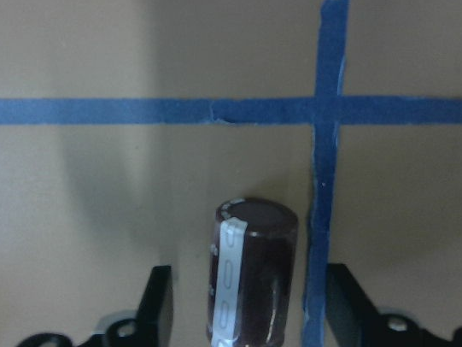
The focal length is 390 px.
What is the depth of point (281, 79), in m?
0.143
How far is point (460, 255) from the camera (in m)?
0.161
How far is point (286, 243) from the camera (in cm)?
13.5
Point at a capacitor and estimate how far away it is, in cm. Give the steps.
Location: (253, 248)
Edge pixels: (210, 270), (291, 277)
Size in pixels = √((291 − 210)² + (277 − 270)²) = 81 px
Real size ≈ 2.9 cm
Depth = focal length × real size / size in pixels = 390 × 2.9 / 81 = 14.0 cm
